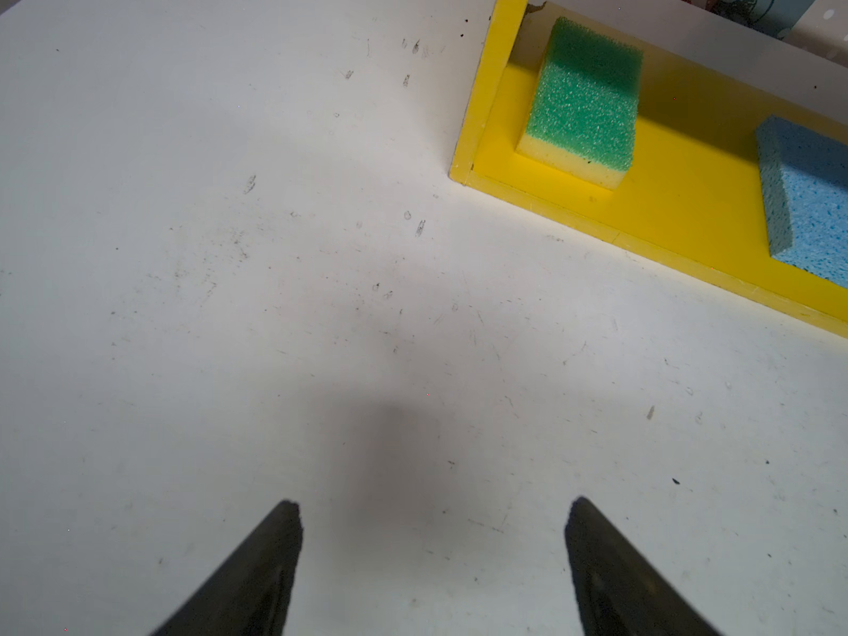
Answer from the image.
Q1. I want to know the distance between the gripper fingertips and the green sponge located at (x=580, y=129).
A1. Approximately 21.6 cm.

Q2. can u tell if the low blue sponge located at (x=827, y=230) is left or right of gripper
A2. Should be right.

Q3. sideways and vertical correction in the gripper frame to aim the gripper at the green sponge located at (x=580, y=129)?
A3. In the end effector's frame, pointing the fingers straight at the green sponge located at (x=580, y=129) calls for a shift of 9.0 cm to the right and 8.2 cm up.

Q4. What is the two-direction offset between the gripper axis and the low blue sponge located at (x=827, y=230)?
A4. Aligning the claw with the low blue sponge located at (x=827, y=230) in the gripper's frame takes 25.4 cm to the right and 2.8 cm up.

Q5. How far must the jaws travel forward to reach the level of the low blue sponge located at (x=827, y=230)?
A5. The low blue sponge located at (x=827, y=230) is 16.3 cm ahead.

